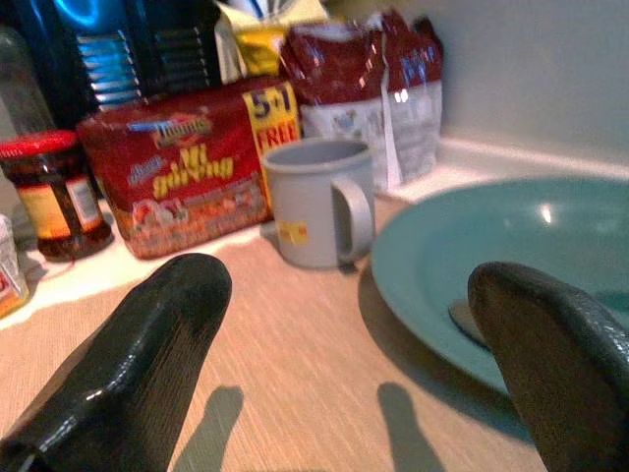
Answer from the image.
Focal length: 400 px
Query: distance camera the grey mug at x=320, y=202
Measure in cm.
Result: Close to 25.9cm.
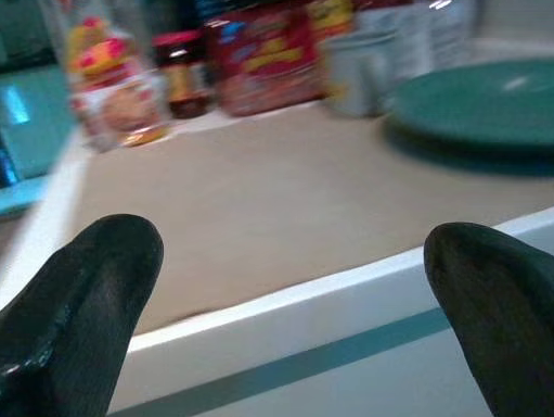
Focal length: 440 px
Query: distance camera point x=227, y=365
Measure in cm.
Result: Close to 21.3cm.
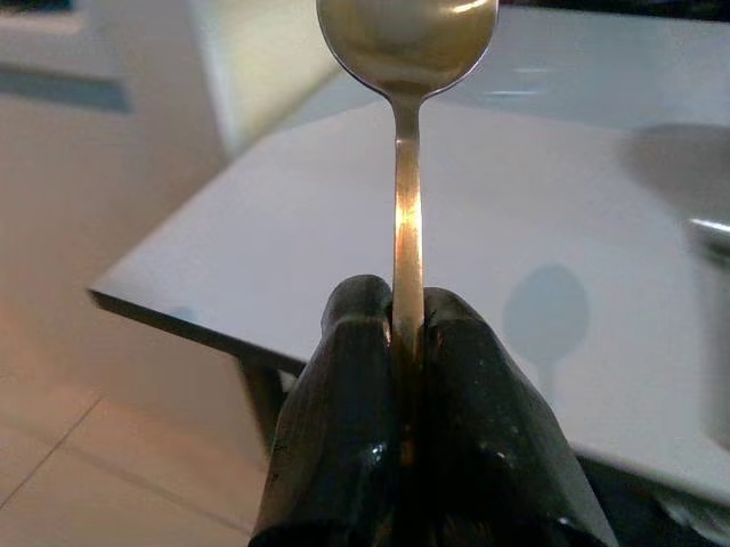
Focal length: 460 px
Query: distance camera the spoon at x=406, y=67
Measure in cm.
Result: Close to 11.4cm.
